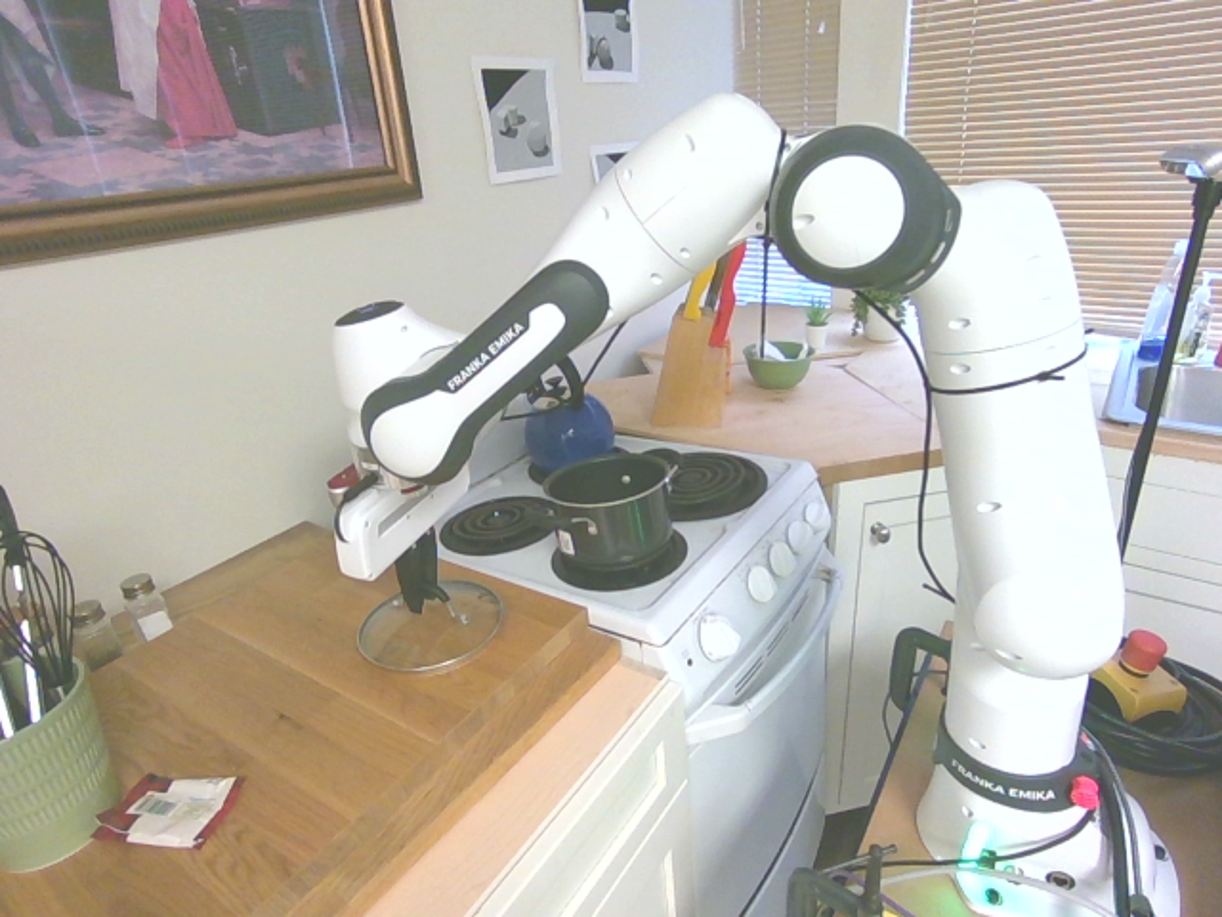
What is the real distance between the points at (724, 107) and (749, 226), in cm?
8.7
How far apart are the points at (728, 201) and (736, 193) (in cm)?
0.8
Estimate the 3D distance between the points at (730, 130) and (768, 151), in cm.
3.2
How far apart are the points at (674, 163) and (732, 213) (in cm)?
5.6
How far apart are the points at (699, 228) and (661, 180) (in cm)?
4.5
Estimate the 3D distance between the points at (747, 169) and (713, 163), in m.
0.025
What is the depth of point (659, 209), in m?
0.579
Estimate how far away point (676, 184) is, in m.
0.570
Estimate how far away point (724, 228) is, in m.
0.587
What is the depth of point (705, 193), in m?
0.568
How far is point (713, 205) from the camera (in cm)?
57.2
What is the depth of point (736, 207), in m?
0.576
